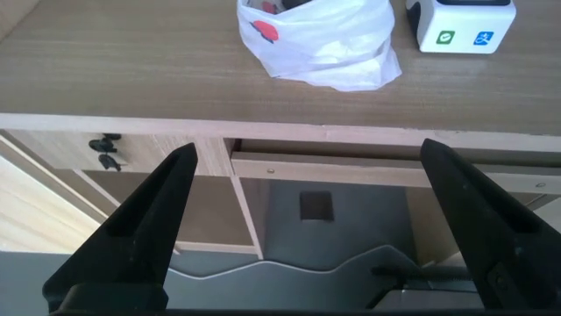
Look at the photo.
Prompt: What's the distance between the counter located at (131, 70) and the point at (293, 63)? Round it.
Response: Approximately 8 inches.

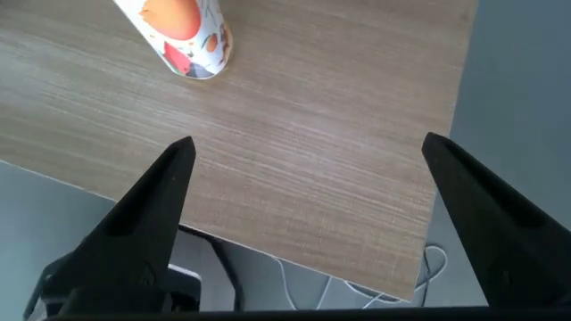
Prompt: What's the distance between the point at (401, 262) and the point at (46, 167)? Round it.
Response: Approximately 14 inches.

